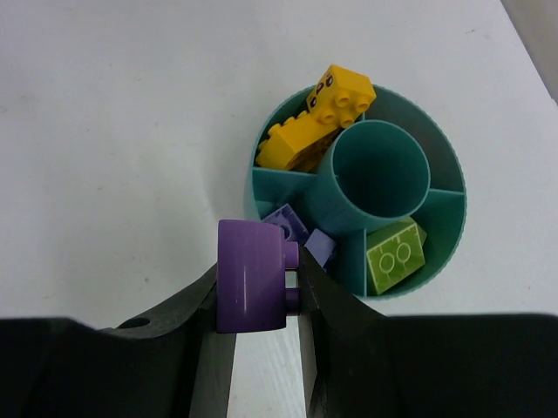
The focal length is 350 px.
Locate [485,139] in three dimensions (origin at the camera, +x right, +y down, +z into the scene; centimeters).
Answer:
(21.9, -7.7, 36.7)

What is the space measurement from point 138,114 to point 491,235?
1.160 feet

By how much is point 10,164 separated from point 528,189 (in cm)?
48.8

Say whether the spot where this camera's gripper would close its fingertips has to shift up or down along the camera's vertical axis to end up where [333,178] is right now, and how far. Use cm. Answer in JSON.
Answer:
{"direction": "up", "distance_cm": 3.7}

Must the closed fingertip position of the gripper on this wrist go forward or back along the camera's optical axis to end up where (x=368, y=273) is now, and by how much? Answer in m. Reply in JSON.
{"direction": "forward", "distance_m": 0.067}

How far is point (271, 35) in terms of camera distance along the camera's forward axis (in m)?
0.35

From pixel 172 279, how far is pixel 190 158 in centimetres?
10.4

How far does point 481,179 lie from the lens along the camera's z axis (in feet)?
1.16

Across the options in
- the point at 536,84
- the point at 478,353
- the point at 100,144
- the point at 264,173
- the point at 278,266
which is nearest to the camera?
the point at 478,353

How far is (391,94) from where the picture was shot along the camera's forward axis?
242 millimetres

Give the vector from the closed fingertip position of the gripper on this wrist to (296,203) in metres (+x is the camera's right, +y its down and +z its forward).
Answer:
(0.017, -0.025, 0.111)

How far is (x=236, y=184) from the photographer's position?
30.3cm

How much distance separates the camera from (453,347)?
32 mm

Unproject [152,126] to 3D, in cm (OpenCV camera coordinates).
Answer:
(-11.3, -7.4, 30.1)

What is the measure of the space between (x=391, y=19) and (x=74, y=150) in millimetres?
353

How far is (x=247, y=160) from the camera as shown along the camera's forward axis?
1.016ft

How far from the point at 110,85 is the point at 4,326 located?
1.053 feet

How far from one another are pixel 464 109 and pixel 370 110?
18.1 cm

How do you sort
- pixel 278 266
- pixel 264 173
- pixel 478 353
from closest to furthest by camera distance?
1. pixel 478 353
2. pixel 278 266
3. pixel 264 173

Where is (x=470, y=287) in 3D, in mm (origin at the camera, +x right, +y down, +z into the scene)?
(178, 72, 320)

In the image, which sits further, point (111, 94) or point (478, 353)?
point (111, 94)

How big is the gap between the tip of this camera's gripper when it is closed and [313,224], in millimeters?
104

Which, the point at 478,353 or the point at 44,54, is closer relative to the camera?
the point at 478,353

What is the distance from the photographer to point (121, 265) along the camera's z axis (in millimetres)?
269

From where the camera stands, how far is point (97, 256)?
0.878ft

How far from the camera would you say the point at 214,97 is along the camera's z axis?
12.56 inches
